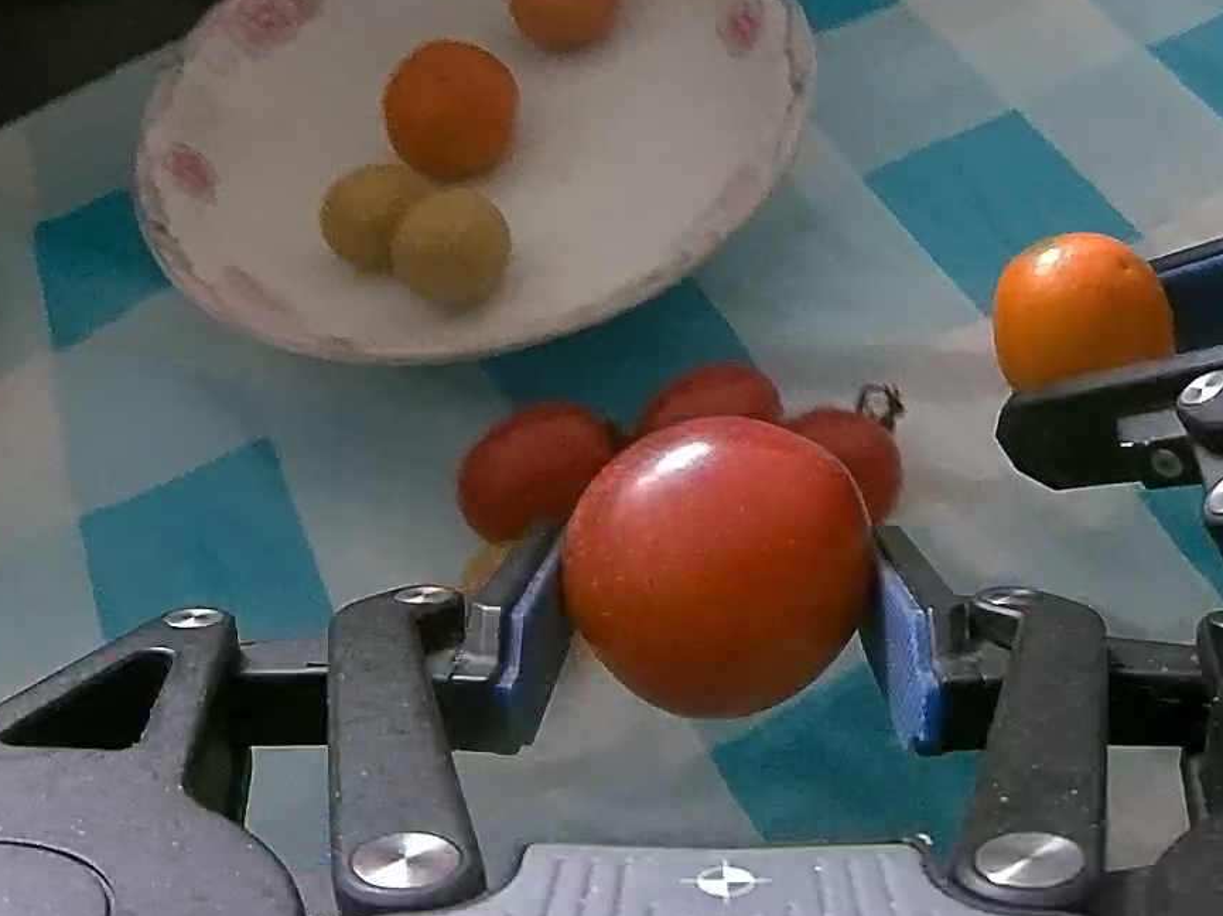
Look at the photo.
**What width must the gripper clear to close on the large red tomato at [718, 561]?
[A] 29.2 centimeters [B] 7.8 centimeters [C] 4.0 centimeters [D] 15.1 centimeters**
[C] 4.0 centimeters

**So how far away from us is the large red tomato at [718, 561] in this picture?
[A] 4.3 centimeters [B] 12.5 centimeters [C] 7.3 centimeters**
[B] 12.5 centimeters

